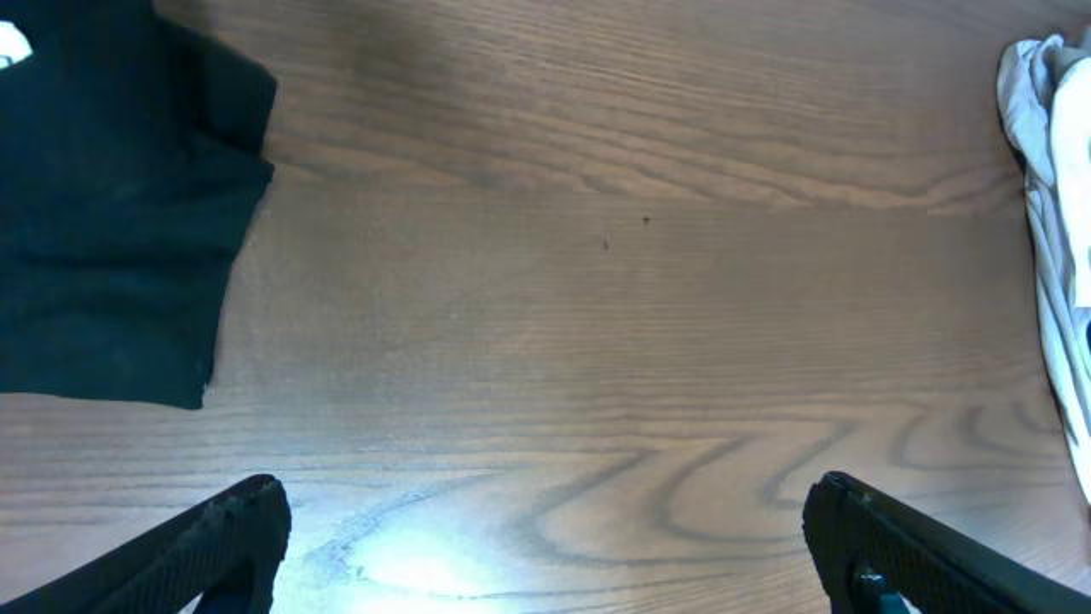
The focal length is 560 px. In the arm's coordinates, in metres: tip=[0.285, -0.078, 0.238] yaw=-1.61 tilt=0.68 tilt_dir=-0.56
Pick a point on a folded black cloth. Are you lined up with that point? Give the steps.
Folded black cloth: at (118, 222)
Where the gripper would land if it went straight down: (388, 410)
Gap right in the picture ≈ -0.124 m
Gap up in the picture ≈ 0.086 m
Picture right, in the arm's axes = (cos(yaw), sin(yaw)) = (cos(-1.61), sin(-1.61)) = (-0.039, -0.999)
Picture up, in the arm's axes = (-sin(yaw), cos(yaw)) = (0.999, -0.039)
Move = gap right · picture right + gap up · picture up = -0.124 · (-0.039, -0.999) + 0.086 · (0.999, -0.039) = (0.091, 0.121) m
Target = tip + move = (0.285, -0.078) + (0.091, 0.121) = (0.376, 0.043) m
Distance to move = √(0.091² + 0.121²) = 0.151 m
Lined up (within 0.02 m)? 0.151 ≥ 0.02, so no
